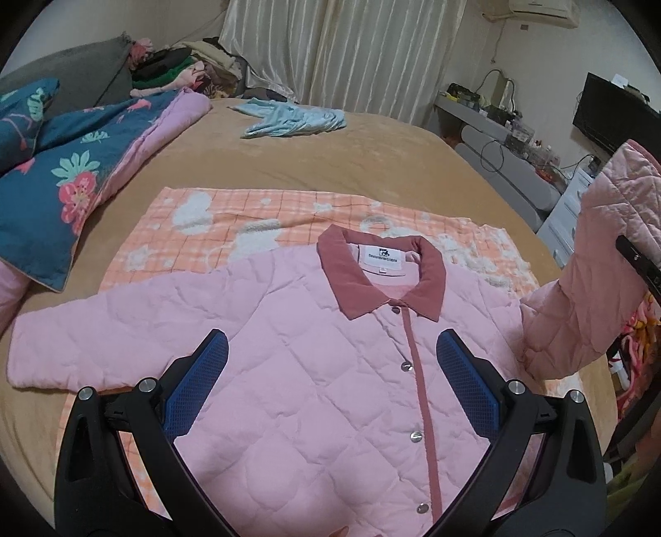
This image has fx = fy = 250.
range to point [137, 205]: 474 mm
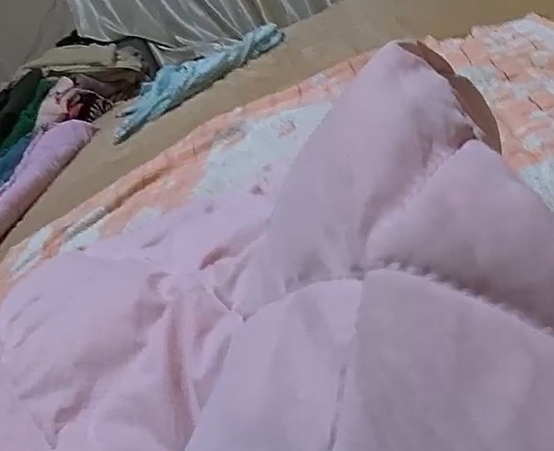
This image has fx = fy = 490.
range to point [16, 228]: 1088 mm
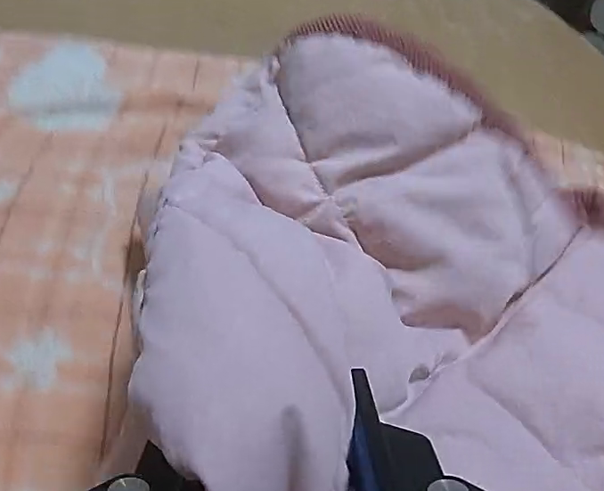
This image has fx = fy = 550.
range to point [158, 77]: 459 mm
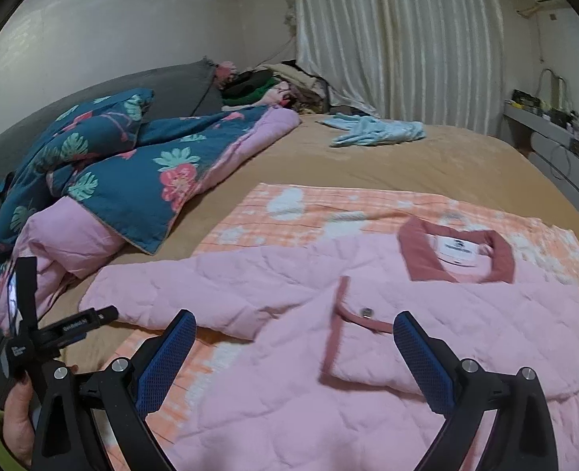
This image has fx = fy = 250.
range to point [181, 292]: 353 mm
